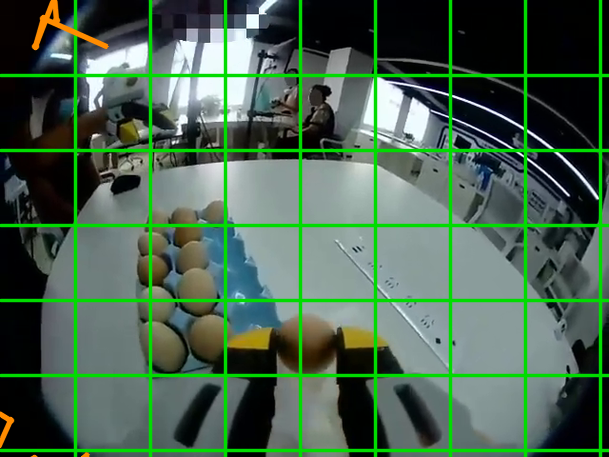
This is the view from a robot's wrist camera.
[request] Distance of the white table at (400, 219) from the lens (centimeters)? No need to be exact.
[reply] 46 cm
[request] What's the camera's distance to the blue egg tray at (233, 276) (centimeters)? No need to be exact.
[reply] 21 cm
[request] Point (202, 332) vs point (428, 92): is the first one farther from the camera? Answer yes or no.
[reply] No
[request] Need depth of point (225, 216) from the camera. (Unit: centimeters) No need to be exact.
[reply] 28 cm
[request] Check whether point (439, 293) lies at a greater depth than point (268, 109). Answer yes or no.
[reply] No
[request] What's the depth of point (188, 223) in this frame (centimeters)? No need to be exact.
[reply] 22 cm
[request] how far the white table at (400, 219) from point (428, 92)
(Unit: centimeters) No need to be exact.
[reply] 658 cm
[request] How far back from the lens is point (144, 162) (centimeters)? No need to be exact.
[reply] 236 cm
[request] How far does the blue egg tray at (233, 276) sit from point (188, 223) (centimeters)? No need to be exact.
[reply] 9 cm
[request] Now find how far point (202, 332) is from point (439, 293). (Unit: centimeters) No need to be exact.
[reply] 34 cm
